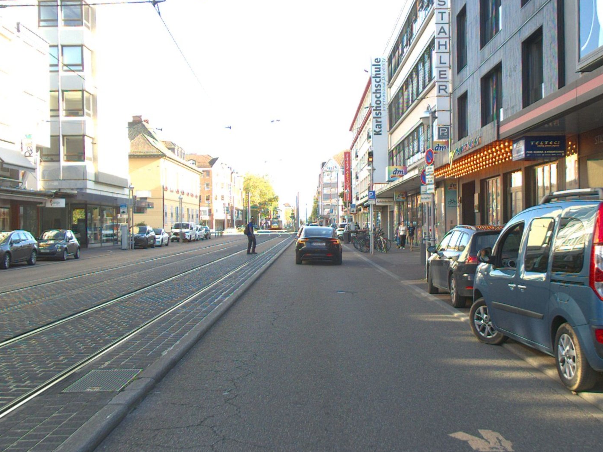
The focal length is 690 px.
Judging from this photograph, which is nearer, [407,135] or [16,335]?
[16,335]

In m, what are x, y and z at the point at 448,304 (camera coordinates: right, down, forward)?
(2.81, 1.43, 13.19)

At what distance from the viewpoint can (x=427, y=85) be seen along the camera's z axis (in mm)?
37740

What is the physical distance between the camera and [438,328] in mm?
10387

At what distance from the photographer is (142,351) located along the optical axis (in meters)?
8.07

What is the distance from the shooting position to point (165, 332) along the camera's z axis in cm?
966

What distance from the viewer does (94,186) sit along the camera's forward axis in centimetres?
5408

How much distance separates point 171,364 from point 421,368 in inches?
106

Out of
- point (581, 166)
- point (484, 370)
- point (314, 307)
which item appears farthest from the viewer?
point (581, 166)

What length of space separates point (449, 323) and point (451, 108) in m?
22.6

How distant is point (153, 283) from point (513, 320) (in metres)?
11.5

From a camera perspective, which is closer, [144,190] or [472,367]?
[472,367]

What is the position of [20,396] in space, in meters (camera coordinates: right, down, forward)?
(-2.46, 1.43, 6.17)

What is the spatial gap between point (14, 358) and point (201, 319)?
3215mm

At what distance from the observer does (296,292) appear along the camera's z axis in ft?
52.0

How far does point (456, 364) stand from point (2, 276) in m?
20.5

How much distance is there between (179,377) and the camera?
7.01m

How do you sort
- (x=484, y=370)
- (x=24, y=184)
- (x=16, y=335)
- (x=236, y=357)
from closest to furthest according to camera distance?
(x=484, y=370), (x=236, y=357), (x=16, y=335), (x=24, y=184)

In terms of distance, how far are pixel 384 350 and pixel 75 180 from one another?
47.7 meters

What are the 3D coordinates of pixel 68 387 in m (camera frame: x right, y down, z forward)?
(-2.10, 1.40, 6.35)

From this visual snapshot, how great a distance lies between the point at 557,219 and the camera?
22.9 ft

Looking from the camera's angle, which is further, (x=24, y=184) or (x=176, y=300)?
(x=24, y=184)

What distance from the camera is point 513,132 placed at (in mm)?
16525
